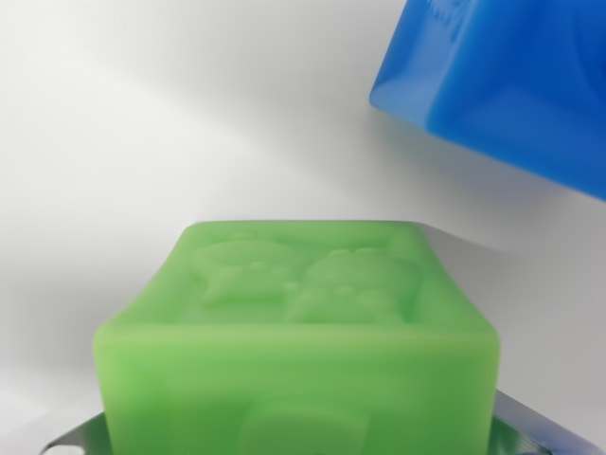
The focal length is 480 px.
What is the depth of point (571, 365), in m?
0.122
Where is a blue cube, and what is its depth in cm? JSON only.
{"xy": [502, 78], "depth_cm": 5.5}
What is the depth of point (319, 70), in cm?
10.2
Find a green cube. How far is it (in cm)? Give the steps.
Location: (278, 336)
Edge pixels: (96, 338), (497, 338)
Size in the image = 497 - 96 = 401 px
Real size: about 5.5 cm
Depth = focal length * real size / size in the image = 480 * 5.5 / 401 = 6.6 cm
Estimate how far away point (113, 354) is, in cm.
6.6
